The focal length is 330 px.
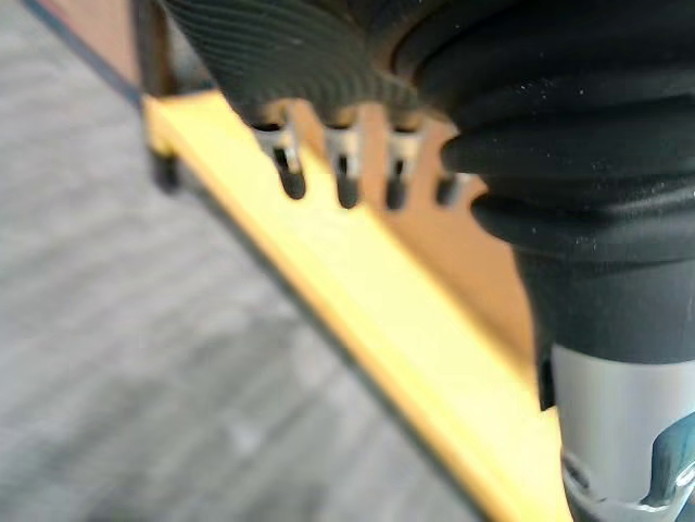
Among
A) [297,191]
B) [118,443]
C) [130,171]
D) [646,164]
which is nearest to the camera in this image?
[646,164]

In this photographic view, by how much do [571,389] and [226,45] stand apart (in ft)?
0.379

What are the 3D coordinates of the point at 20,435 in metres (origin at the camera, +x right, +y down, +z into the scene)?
(-0.397, 0.192, 0.377)

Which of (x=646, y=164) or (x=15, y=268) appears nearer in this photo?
(x=646, y=164)

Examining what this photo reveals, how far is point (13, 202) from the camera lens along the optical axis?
0.492 meters

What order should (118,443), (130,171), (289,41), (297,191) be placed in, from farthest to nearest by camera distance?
1. (130,171)
2. (118,443)
3. (297,191)
4. (289,41)

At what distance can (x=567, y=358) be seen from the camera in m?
0.078

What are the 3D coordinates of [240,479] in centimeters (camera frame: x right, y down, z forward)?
(-15.5, 27.5, 43.6)

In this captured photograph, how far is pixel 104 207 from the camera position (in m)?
0.538

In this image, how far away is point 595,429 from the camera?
0.079m

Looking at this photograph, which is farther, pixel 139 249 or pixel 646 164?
pixel 139 249

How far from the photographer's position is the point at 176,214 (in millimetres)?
575

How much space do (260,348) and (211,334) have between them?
77 millimetres

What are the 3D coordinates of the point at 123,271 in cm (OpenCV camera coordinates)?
(-35.9, -0.2, 50.2)

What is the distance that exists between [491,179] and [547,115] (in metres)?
0.020

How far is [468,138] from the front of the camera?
66 millimetres

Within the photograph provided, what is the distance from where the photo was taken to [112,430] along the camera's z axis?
0.411 metres

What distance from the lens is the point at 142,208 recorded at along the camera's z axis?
22.01 inches

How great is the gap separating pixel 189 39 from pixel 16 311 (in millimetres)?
555

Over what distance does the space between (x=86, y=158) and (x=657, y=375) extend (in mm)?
762

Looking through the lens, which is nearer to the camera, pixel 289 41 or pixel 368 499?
pixel 289 41

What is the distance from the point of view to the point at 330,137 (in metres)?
0.135

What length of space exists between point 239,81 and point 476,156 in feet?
0.214
